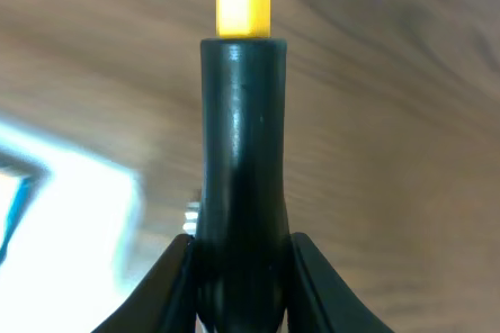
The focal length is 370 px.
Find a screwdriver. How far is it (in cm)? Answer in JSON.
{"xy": [241, 249], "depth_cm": 8.1}
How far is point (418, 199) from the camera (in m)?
0.33
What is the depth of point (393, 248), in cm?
32.9
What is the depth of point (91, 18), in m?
0.30
